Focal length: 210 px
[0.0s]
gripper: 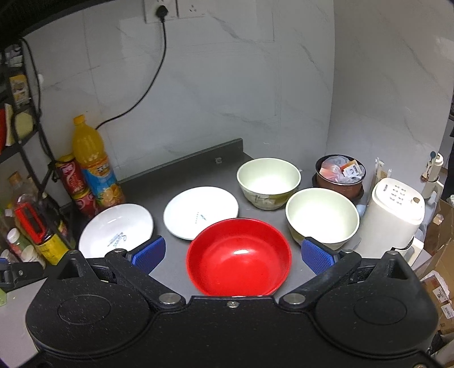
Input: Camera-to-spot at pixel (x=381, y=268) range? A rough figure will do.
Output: 67 mm
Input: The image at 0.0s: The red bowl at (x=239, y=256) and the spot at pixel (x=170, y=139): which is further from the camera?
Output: the spot at pixel (x=170, y=139)
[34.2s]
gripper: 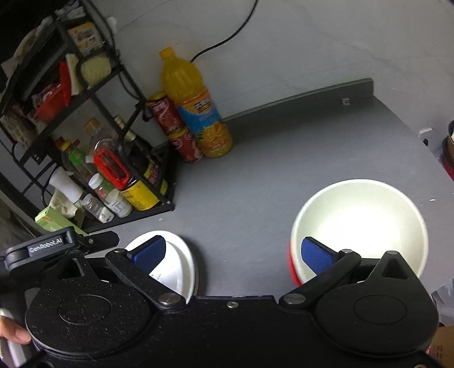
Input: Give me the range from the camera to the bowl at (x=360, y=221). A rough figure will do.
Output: 228 mm
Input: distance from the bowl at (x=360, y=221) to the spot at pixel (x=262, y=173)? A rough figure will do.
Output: 232 mm
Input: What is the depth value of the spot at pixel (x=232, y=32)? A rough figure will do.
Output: 358 mm
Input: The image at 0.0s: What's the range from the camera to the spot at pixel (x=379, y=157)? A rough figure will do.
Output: 766 mm
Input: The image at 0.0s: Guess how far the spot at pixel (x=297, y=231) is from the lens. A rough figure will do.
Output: 339 mm
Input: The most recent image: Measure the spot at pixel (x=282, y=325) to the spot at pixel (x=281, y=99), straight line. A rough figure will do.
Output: 522 mm
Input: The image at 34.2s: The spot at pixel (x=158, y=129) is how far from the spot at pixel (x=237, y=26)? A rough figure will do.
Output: 331 mm
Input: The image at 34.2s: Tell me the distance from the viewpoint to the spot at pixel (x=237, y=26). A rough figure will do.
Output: 346 mm
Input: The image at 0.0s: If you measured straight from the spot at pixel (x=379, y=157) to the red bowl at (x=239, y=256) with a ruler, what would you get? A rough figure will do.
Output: 798 mm
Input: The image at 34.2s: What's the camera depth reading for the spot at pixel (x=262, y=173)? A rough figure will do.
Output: 423 mm
